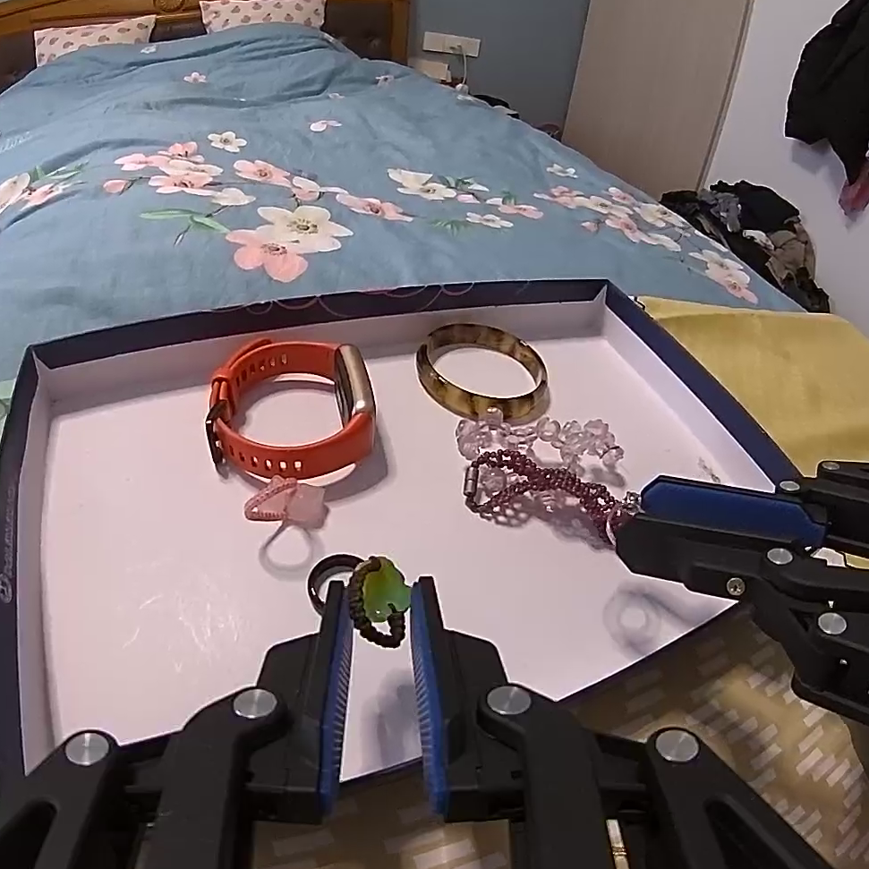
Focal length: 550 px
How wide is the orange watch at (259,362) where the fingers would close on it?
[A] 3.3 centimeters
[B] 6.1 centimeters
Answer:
[B] 6.1 centimeters
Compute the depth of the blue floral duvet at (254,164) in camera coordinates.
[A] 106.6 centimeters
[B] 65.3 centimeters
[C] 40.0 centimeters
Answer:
[B] 65.3 centimeters
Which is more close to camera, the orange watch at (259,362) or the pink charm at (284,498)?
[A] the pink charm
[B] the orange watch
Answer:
[A] the pink charm
